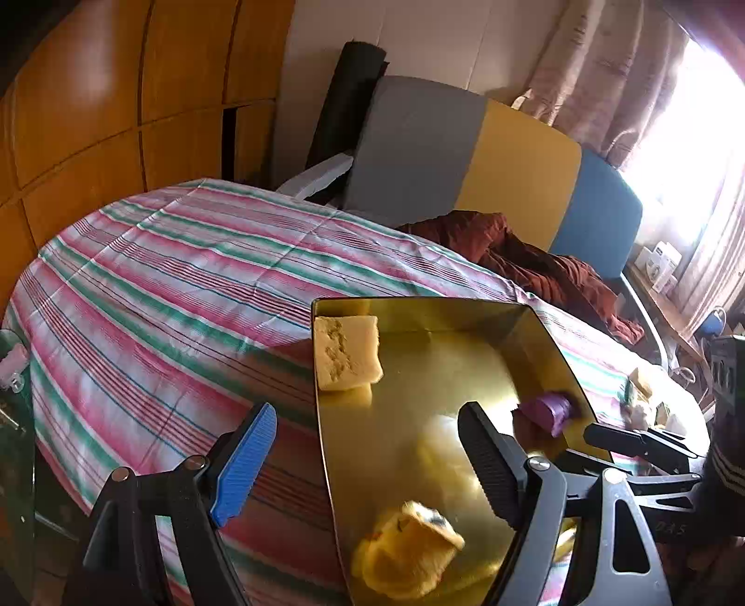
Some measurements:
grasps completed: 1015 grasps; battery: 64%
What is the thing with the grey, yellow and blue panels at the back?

The back of a chair

Estimate how far from the lens the striped tablecloth at [162, 288] is. Reply in plain English.

Roughly 11.8 inches.

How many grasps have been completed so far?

1015 grasps

Can I get the width of the object at [347, 358]? Reply in plain English.

2.3 inches

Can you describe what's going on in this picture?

Black gripper jaws reach in over a surface covered with a striped cloth, where a shiny gold-coloured box holds a few small items. Behind it are a chair with a grey, yellow and blue back and some rust-brown fabric. Wooden panelling is on the left and a bright curtained window is on the right.

